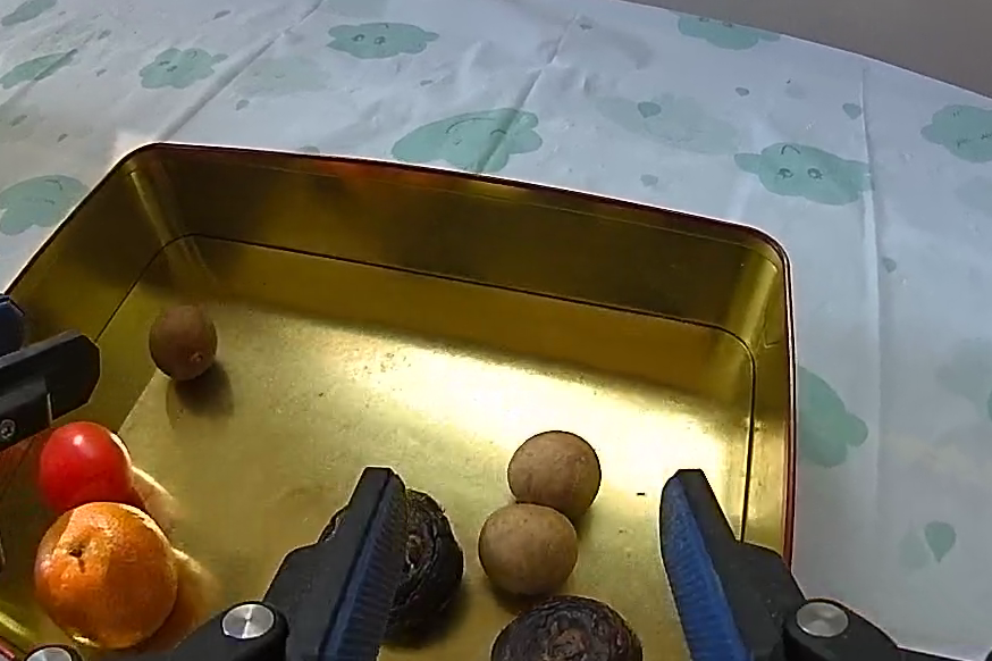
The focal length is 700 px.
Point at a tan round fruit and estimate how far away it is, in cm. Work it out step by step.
Position in the image: (526, 543)
Endpoints: (478, 549), (577, 549)
Apparent span = 577 - 478 = 99 px
True span: about 2.5 cm
Depth = focal length * true span / apparent span = 700 * 2.5 / 99 = 17.7 cm
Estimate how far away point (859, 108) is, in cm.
33.9
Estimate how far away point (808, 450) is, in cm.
20.8
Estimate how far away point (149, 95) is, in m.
0.35
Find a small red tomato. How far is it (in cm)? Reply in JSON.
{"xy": [84, 461], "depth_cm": 17.2}
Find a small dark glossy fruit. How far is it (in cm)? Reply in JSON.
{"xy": [570, 657], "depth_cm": 14.6}
